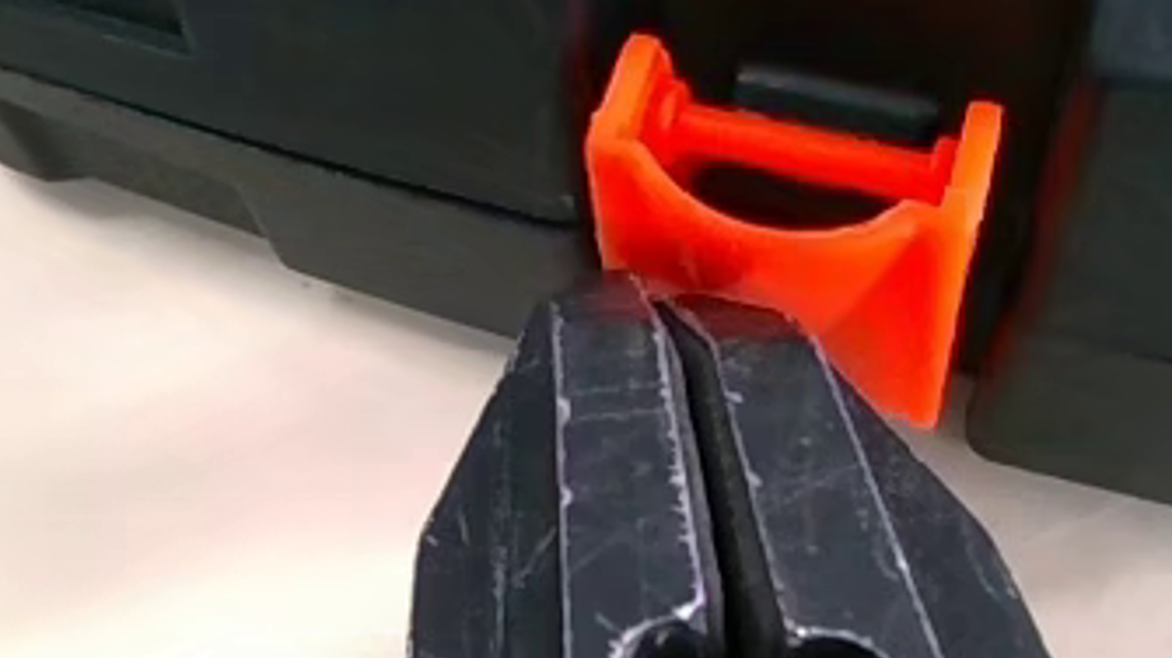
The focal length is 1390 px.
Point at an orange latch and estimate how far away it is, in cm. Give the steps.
Position in the image: (872, 285)
Edges: (592, 183), (968, 265)
Span in the image = sqrt((968 - 592)^2 + (265 - 183)^2) = 385 px
True span ≈ 2.9 cm
Distance from the camera = focal length * true span / span in the image = 1390 * 2.9 / 385 = 10.5 cm
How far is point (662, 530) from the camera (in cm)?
6.6
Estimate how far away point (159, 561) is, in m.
0.140
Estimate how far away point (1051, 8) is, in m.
0.100
